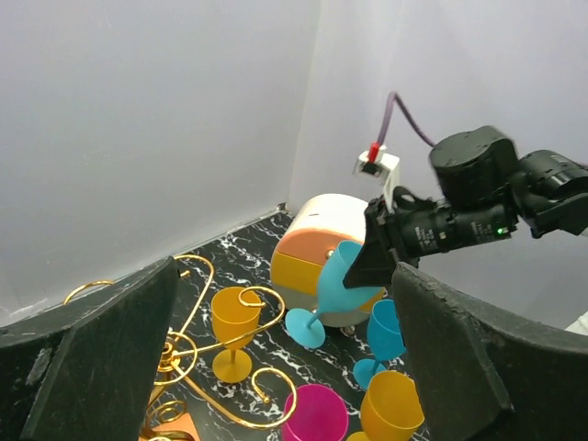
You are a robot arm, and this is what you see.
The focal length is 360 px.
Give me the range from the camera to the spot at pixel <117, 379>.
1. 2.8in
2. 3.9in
2
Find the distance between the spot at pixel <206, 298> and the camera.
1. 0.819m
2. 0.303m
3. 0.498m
1
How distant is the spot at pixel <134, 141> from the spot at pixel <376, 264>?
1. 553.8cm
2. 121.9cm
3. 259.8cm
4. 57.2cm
4
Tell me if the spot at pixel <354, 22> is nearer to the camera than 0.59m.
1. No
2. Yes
1
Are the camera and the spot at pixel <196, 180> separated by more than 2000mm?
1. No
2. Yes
1
